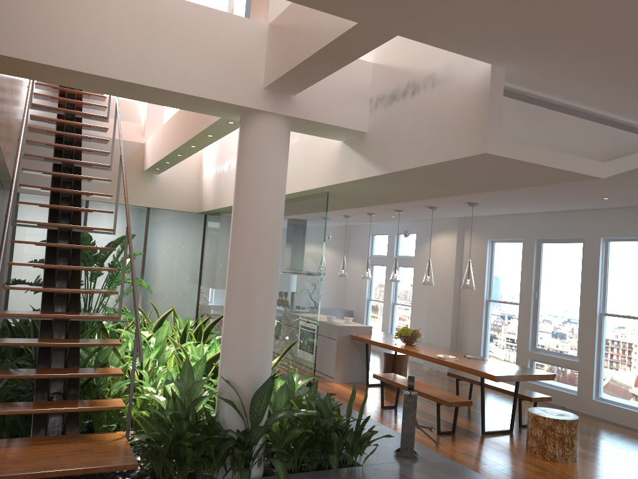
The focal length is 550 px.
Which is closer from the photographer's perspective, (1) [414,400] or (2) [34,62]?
(2) [34,62]

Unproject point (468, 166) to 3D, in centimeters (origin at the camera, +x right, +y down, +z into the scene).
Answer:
(83, -40, 305)

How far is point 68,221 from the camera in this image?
4969 mm

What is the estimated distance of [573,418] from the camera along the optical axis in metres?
5.28

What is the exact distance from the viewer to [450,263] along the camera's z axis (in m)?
9.76

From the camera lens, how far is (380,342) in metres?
7.57

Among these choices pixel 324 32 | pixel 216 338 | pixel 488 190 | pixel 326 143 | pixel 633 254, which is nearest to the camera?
pixel 324 32

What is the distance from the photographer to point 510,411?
7.12m

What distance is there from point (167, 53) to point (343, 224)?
768 cm

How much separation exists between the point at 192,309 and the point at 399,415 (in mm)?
3087

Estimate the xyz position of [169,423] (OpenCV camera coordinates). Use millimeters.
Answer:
(-899, 1105, 3327)

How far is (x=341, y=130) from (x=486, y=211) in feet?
12.6

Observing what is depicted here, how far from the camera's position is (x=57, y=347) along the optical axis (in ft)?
12.1

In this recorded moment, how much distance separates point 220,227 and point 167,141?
4.84ft

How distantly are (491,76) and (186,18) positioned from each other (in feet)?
5.66

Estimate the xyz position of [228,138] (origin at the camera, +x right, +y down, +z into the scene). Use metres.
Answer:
(-1.07, -1.19, 6.52)

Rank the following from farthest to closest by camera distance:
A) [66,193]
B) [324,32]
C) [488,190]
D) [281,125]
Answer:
[66,193], [488,190], [281,125], [324,32]

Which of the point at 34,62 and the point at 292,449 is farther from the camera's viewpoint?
the point at 292,449

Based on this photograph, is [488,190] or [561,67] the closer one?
[561,67]

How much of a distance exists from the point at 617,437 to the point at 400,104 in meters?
5.08

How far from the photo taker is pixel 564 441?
5.20 metres

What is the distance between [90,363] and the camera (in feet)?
13.9

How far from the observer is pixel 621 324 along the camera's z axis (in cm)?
706
